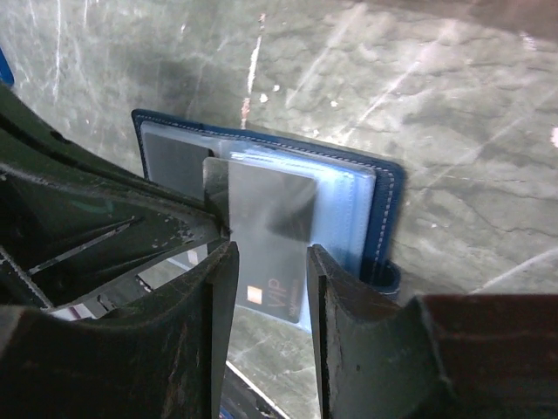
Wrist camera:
[INFO] the spot at (48, 283) camera depth: 14.8cm.
[INFO] range the spot at (86, 229) to the spot at (193, 85): 8.9cm.
[INFO] more remote of the spot at (193, 85) and the spot at (86, 229): The spot at (193, 85).
[INFO] the spot at (72, 257) depth value: 15.4cm.
[INFO] the spot at (241, 122) distance to camera: 16.9cm.
[INFO] depth reading for the spot at (428, 218): 13.0cm.
[INFO] camera range to the spot at (467, 230): 12.3cm.
